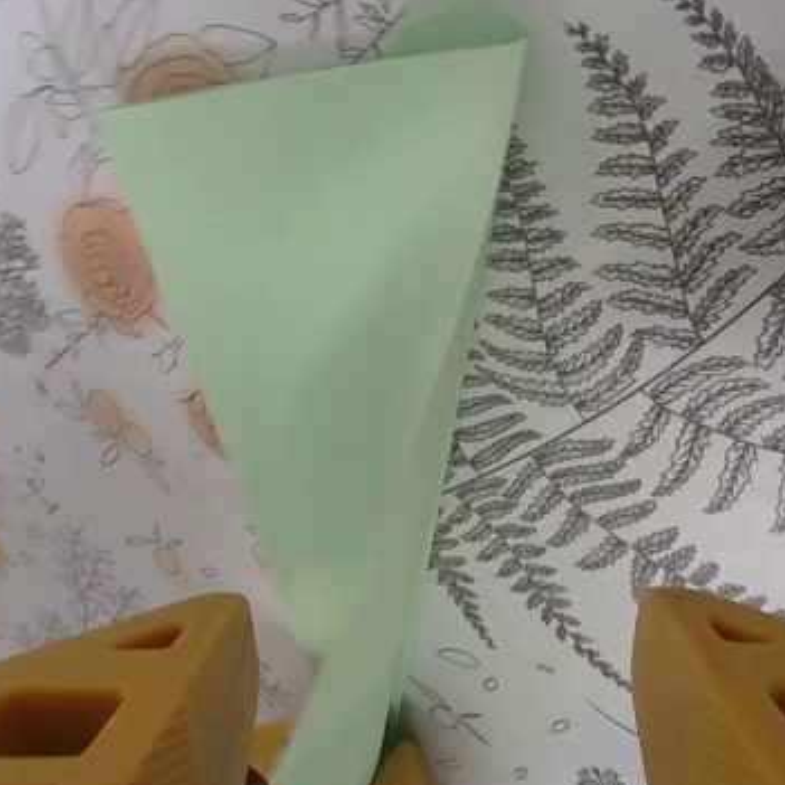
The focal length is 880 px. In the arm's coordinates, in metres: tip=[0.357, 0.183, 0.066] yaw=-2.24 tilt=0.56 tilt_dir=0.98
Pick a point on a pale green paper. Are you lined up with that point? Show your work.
Pale green paper: at (311, 206)
Going straight down, the gripper lands at: (626, 403)
Error right in the picture ≈ -0.054 m
Error up in the picture ≈ 0.023 m
Picture right, in the arm's axes = (cos(yaw), sin(yaw)) = (cos(-2.24), sin(-2.24)) = (-0.620, -0.784)
Picture up, in the arm's axes = (-sin(yaw), cos(yaw)) = (0.784, -0.620)
Move = error right · picture right + error up · picture up = -0.054 · (-0.620, -0.784) + 0.023 · (0.784, -0.620) = (0.052, 0.028) m
Target = tip + move = (0.357, 0.183) + (0.052, 0.028) = (0.409, 0.211) m
Length of the move = √(0.052² + 0.028²) = 0.059 m
Lined up (within 0.02 m)? 0.059 ≥ 0.02, so no
